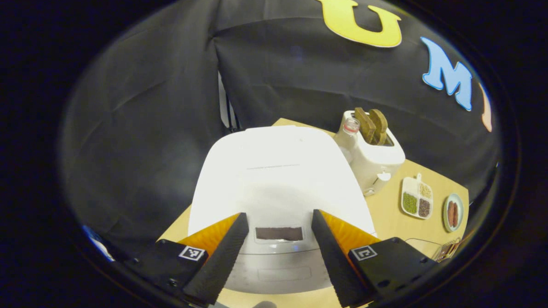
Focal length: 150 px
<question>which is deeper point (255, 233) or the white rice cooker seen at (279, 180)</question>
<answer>the white rice cooker seen at (279, 180)</answer>
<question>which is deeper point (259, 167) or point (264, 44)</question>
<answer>point (264, 44)</answer>
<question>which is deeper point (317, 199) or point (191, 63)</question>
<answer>point (191, 63)</answer>
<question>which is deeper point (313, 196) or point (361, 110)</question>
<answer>point (361, 110)</answer>
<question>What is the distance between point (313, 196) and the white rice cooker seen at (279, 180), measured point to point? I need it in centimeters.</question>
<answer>5.5 cm</answer>
